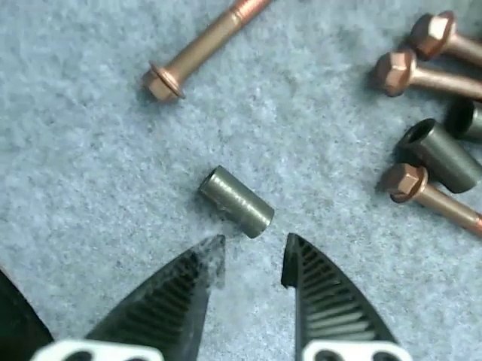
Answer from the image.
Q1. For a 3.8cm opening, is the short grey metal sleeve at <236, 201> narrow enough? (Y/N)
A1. Y

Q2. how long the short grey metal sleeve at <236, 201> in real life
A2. around 3.5cm

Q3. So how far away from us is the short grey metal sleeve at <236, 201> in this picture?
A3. around 14.8cm

